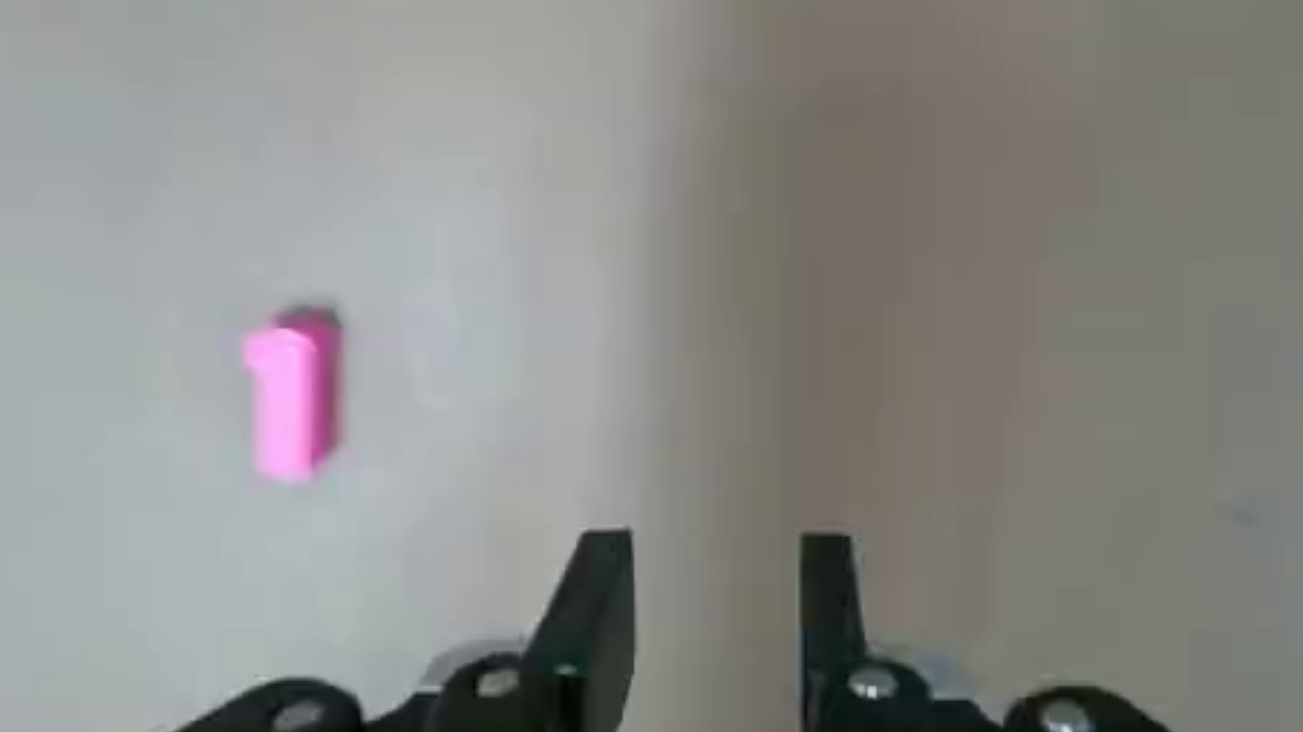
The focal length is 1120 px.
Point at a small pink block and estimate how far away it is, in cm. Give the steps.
Location: (289, 393)
Endpoints: (294, 306), (294, 482)
Apparent size = 482 - 306 = 176 px
Actual size: about 4.2 cm
Distance = focal length * actual size / apparent size = 1120 * 4.2 / 176 = 26.7 cm
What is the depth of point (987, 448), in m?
0.27
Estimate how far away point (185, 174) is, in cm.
26.9
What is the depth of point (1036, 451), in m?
0.27
